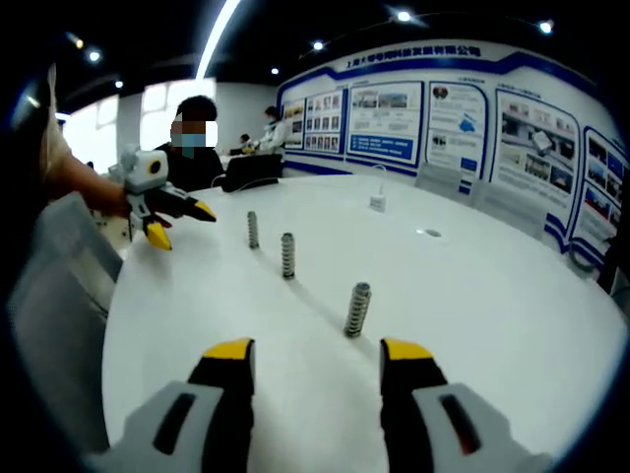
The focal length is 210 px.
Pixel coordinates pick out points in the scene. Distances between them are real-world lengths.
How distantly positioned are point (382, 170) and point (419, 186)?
0.731 m

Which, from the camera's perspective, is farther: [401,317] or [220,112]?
[220,112]

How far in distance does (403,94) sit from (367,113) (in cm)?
61.0

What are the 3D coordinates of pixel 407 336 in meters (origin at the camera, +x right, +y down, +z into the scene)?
(0.086, 0.091, 0.175)

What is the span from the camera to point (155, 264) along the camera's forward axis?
246 mm

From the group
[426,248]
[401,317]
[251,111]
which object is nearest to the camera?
[401,317]

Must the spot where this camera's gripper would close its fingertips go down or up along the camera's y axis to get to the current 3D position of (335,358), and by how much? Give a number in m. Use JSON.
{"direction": "down", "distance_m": 0.034}

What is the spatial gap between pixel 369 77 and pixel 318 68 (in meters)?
1.320

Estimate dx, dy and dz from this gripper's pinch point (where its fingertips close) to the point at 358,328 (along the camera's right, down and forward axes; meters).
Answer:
(0.032, 0.014, 0.045)

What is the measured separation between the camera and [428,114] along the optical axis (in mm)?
1663

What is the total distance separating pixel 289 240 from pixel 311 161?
3.699m

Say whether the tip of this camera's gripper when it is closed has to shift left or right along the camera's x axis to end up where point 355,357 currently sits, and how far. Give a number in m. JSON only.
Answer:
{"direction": "right", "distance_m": 0.028}

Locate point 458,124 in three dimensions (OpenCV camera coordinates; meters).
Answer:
(1.372, -1.165, 1.438)

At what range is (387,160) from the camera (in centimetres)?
231.8

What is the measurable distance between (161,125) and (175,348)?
4.730 metres

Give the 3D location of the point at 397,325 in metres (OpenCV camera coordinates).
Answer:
(0.080, 0.083, 0.188)

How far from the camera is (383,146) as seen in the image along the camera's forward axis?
7.554 feet

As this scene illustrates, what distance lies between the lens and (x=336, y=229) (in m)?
0.402

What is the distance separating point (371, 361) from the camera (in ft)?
0.498

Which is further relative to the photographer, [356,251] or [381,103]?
[381,103]

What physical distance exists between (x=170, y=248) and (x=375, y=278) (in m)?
0.270

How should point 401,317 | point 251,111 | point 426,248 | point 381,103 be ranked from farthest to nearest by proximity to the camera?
point 251,111 → point 381,103 → point 426,248 → point 401,317

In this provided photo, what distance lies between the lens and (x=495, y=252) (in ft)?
1.163

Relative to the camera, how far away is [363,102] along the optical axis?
229.5 cm

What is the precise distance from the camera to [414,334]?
177 mm

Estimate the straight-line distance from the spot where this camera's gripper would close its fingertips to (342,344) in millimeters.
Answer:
54

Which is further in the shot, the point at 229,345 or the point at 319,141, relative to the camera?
the point at 319,141
